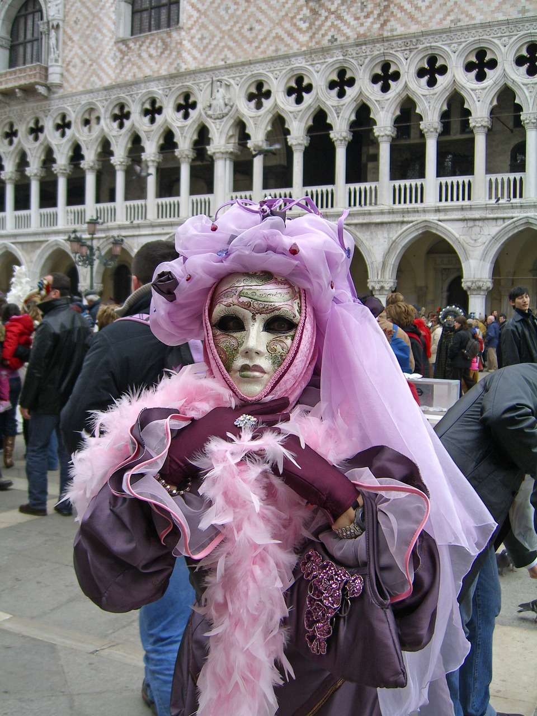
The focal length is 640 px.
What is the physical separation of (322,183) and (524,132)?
19.7 ft

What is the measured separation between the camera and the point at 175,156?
20.8m

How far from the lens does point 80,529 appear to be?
1272mm

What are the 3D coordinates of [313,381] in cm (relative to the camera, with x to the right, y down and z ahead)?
(11, 6, 153)

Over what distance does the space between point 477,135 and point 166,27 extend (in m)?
10.1

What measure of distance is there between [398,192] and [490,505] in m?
15.2

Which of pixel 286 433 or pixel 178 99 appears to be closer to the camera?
pixel 286 433

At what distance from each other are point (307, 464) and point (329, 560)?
0.18m

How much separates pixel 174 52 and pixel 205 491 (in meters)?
19.5

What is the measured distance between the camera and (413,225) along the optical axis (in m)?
15.8

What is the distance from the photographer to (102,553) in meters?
1.25

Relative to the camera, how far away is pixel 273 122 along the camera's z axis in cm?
1939

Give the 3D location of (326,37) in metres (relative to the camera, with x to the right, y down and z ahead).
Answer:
(1.48, -8.12, 16.22)

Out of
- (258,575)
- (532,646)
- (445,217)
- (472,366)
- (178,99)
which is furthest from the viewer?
(178,99)

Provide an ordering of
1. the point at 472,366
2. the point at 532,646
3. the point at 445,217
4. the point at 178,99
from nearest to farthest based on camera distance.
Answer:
the point at 532,646, the point at 472,366, the point at 445,217, the point at 178,99

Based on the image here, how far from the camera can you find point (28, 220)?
22.1 metres

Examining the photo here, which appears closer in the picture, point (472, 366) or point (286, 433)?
point (286, 433)

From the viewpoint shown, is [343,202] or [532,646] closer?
[532,646]

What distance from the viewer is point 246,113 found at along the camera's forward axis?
56.9 feet

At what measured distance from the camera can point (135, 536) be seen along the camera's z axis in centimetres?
125

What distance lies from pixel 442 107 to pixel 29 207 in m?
15.6

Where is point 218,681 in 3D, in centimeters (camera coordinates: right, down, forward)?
(-10, 66, 132)

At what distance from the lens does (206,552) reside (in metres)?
1.23
